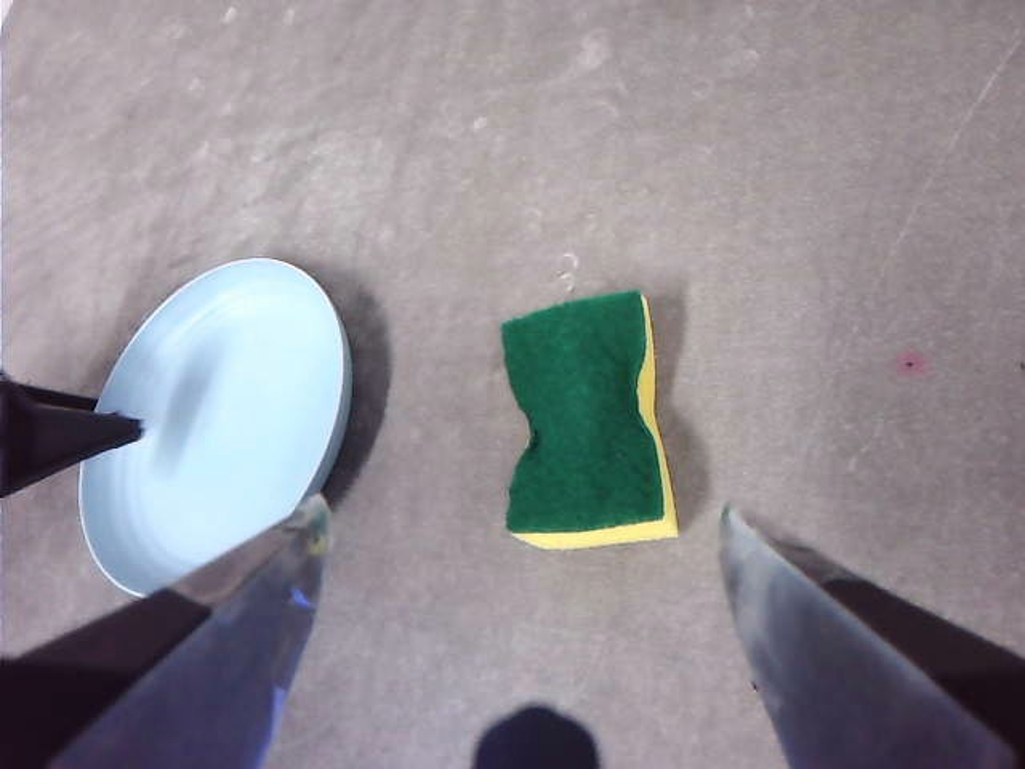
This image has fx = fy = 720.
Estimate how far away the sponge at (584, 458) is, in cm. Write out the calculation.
Actual span ≈ 10.4 cm
Endpoints: (566, 301), (595, 544)
Span in pixels = √((595 - 566)² + (544 - 301)²) = 245 px
Distance from the camera = focal length · actual span / span in pixels = 720 · 10.4 / 245 = 30.6 cm
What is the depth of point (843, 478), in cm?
27.7
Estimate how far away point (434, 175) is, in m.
0.434
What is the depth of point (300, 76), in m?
0.532
